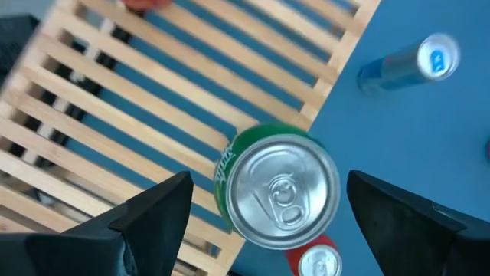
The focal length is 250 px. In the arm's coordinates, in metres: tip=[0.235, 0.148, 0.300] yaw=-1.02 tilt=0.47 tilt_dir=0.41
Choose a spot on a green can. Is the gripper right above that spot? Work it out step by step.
Green can: at (278, 185)
Where the gripper would land: (263, 181)
Error right in the picture ≈ 0.008 m
Error up in the picture ≈ -0.002 m
Picture right, in the arm's axes = (cos(yaw), sin(yaw)) = (cos(-1.02), sin(-1.02)) = (0.523, -0.852)
Picture up, in the arm's axes = (-sin(yaw), cos(yaw)) = (0.852, 0.523)
Move = error right * picture right + error up * picture up = 0.008 * (0.523, -0.852) + (-0.002) * (0.852, 0.523) = (0.002, -0.008) m
Goal = tip + move = (0.235, 0.148) + (0.002, -0.008) = (0.237, 0.140) m
Length of the move = sqrt(0.002^2 + (-0.008)^2) = 0.008 m
Lined up (within 0.02 m)? 0.008 < 0.02, so yes
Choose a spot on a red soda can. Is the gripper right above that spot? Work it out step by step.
Red soda can: at (314, 259)
Where the gripper would land: (263, 181)
Error right in the picture ≈ 0.081 m
Error up in the picture ≈ -0.100 m
Picture right, in the arm's axes = (cos(yaw), sin(yaw)) = (cos(-1.02), sin(-1.02)) = (0.523, -0.852)
Picture up, in the arm's axes = (-sin(yaw), cos(yaw)) = (0.852, 0.523)
Move = error right * picture right + error up * picture up = 0.081 * (0.523, -0.852) + (-0.100) * (0.852, 0.523) = (-0.043, -0.121) m
Goal = tip + move = (0.235, 0.148) + (-0.043, -0.121) = (0.192, 0.027) m
Length of the move = sqrt((-0.043)^2 + (-0.121)^2) = 0.128 m
Lined up (within 0.02 m)? 0.128 >= 0.02, so no
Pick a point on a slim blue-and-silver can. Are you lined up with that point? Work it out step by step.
Slim blue-and-silver can: at (424, 62)
Where the gripper would land: (263, 181)
Error right in the picture ≈ 0.208 m
Error up in the picture ≈ 0.128 m
Picture right, in the arm's axes = (cos(yaw), sin(yaw)) = (cos(-1.02), sin(-1.02)) = (0.523, -0.852)
Picture up, in the arm's axes = (-sin(yaw), cos(yaw)) = (0.852, 0.523)
Move = error right * picture right + error up * picture up = 0.208 * (0.523, -0.852) + 0.128 * (0.852, 0.523) = (0.218, -0.110) m
Goal = tip + move = (0.235, 0.148) + (0.218, -0.110) = (0.453, 0.038) m
Length of the move = sqrt(0.218^2 + (-0.110)^2) = 0.244 m
Lined up (within 0.02 m)? 0.244 >= 0.02, so no
